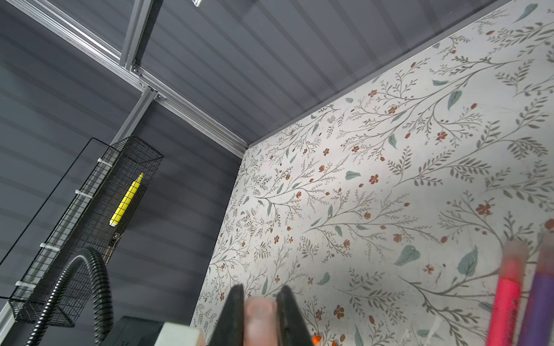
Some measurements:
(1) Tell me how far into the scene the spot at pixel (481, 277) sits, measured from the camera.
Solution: 248 millimetres
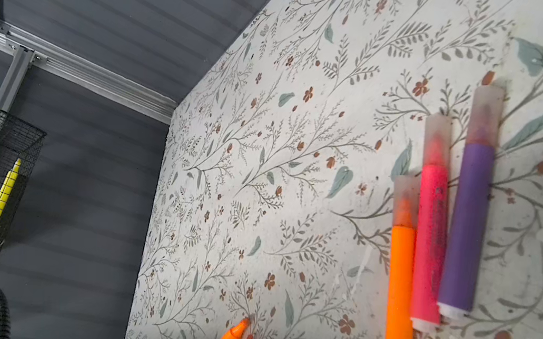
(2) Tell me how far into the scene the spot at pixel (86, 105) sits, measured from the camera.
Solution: 796 millimetres
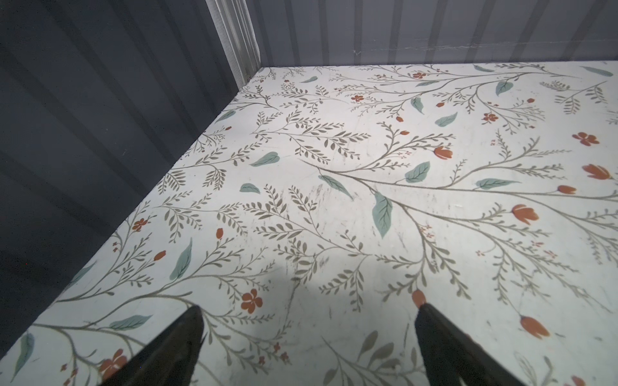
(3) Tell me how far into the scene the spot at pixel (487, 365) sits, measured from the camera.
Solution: 65 millimetres
